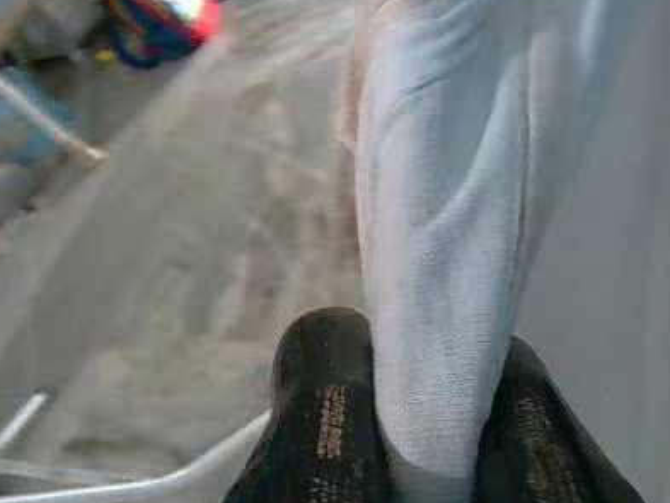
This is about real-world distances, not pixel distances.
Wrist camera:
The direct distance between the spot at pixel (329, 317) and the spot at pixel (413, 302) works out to 1.4 centimeters.
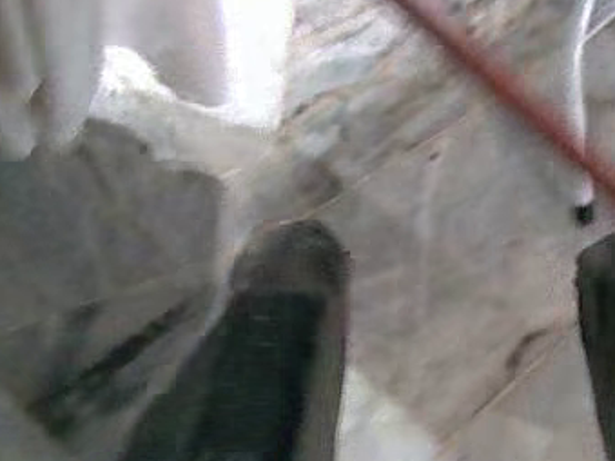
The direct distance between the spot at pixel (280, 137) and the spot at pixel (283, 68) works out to 9.4 centimeters.
